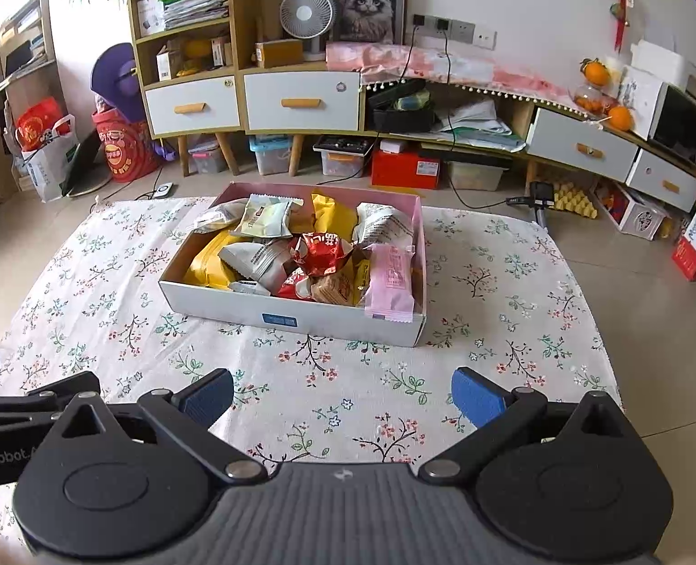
Of the point at <379, 164> and the point at <238, 196>, the camera is closer to the point at <238, 196>.
Of the point at <177, 70> and the point at <454, 343>, the camera is closer to the point at <454, 343>.
Of the point at <340, 312> and the point at <421, 42>, the camera is closer to the point at <340, 312>.
